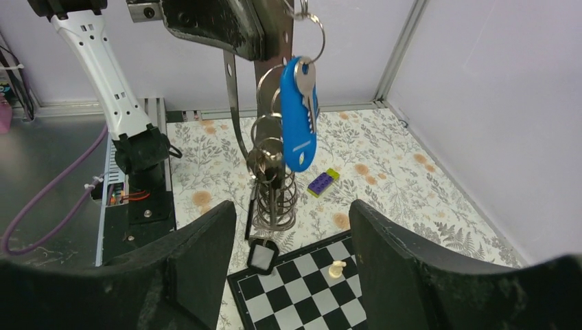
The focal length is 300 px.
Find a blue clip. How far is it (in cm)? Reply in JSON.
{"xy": [300, 140], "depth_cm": 12.5}
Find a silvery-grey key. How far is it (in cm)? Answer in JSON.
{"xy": [304, 69], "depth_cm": 11.4}
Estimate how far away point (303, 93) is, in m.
0.116
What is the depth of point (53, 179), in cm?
59.3
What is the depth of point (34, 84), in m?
0.693
